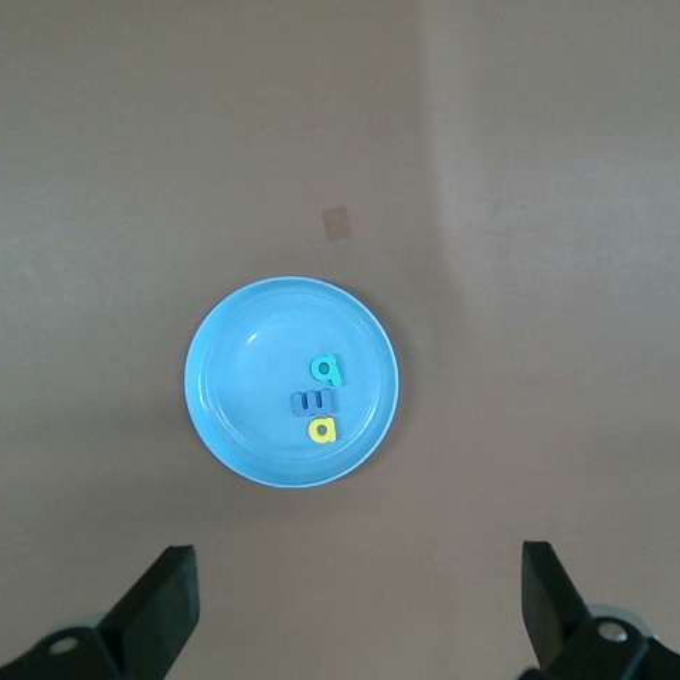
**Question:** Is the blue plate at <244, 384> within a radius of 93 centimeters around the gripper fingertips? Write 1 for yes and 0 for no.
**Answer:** 1

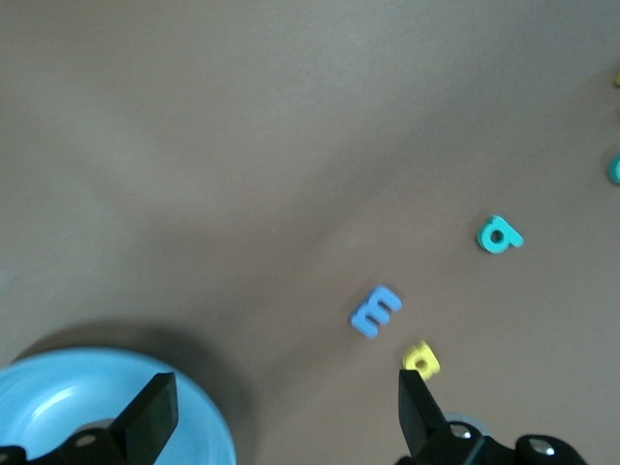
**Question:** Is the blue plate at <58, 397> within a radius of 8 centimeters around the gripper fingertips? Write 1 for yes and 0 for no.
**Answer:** 0

